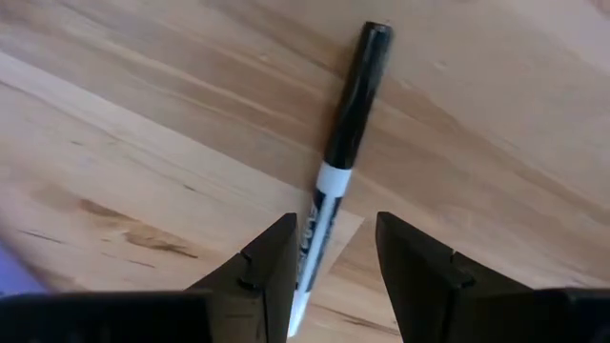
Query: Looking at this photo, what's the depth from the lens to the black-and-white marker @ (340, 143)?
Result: The depth is 4.4 inches.
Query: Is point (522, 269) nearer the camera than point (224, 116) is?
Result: No.
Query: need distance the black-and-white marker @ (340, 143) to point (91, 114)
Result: My estimate is 3.7 inches.
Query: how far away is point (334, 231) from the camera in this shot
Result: About 5.3 inches.
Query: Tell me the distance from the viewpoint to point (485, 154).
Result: Point (485, 154) sits about 4.7 inches away.
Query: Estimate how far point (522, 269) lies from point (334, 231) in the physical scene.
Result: My estimate is 3.6 inches.
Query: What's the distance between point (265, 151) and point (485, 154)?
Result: Around 3.4 inches.
